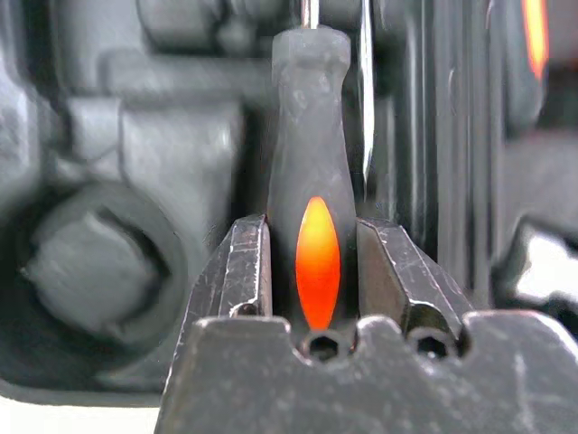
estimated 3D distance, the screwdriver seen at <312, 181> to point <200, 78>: 2 inches
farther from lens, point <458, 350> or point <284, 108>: Point <284, 108>
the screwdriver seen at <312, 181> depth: 3 inches
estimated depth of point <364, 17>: 4 inches
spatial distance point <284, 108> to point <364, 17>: 2 inches
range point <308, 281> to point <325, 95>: 2 inches
